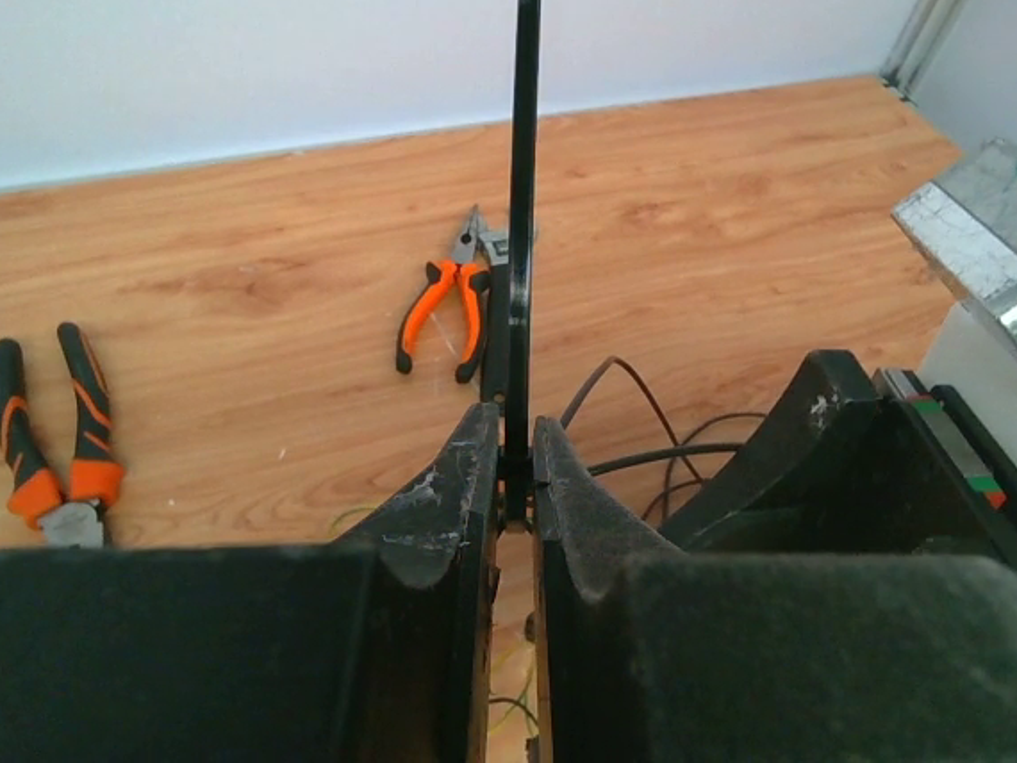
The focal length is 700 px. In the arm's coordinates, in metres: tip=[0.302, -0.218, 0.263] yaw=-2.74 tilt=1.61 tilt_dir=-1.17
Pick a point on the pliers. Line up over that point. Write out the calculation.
Pliers: pixel (70, 521)
Spot straight below the gripper: (482, 722)
Offset right in the image ≈ -0.220 m
Offset up in the image ≈ 0.080 m
Image right, in the arm's axes = (cos(yaw), sin(yaw)) = (cos(-2.74), sin(-2.74)) = (-0.920, -0.391)
Image up, in the arm's axes = (-sin(yaw), cos(yaw)) = (0.391, -0.920)
Move = offset right × image right + offset up × image up = -0.220 × (-0.920, -0.391) + 0.080 × (0.391, -0.920) = (0.234, 0.012) m
Goal = tip + move = (0.302, -0.218) + (0.234, 0.012) = (0.536, -0.206) m
Length of the move = √(0.234² + 0.012²) = 0.234 m
Already lined up (within 0.02 m)? 0.234 ≥ 0.02, so no
